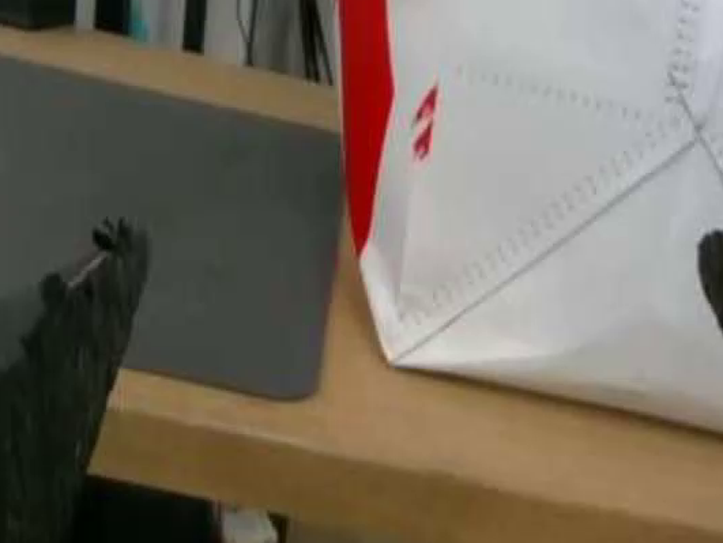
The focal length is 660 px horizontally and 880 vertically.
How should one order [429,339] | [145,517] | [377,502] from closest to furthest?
[377,502] < [429,339] < [145,517]

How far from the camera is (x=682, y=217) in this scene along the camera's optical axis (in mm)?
254

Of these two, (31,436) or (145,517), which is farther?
(145,517)

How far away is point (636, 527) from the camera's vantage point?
22.7cm

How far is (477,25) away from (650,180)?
0.080 m

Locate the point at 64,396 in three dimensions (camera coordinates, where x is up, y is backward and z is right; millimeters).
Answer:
(-14, -96, -43)

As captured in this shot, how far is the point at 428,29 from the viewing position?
0.262 metres

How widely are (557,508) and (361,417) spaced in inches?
2.84

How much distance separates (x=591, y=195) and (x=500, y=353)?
0.059m

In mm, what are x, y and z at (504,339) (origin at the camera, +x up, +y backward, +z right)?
(-21, -270, 58)

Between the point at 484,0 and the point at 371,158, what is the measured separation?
7.2 cm

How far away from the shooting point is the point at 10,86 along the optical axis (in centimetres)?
53.0

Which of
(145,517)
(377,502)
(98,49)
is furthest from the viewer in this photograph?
(145,517)

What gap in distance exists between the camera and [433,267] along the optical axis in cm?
27.1

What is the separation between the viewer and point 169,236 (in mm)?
346

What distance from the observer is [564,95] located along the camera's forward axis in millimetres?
253

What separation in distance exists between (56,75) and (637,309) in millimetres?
523

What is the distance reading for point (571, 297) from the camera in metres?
0.264

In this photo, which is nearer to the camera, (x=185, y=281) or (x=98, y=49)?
(x=185, y=281)

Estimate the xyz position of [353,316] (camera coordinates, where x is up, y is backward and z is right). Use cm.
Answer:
(-1.6, -31.0, -0.4)

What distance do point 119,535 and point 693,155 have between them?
1179 millimetres

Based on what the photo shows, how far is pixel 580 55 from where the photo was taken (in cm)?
25.0

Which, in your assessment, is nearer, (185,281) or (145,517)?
(185,281)
